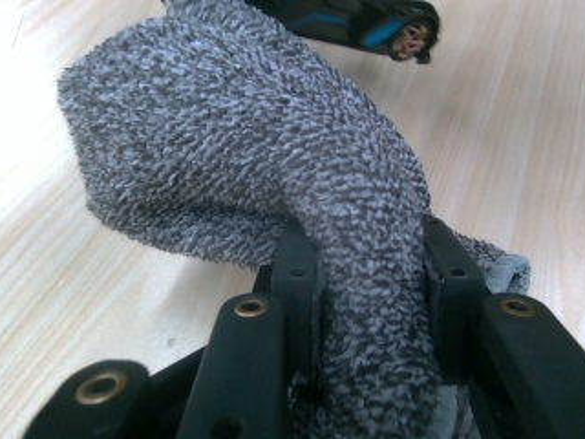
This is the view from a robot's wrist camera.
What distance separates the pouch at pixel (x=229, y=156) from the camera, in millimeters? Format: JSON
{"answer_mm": 81}

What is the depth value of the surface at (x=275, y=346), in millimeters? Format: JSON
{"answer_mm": 60}

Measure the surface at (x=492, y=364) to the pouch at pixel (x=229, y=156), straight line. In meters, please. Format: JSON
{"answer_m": 0.061}

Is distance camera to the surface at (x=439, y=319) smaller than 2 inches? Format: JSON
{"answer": false}

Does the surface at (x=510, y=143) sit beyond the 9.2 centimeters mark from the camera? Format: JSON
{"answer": true}

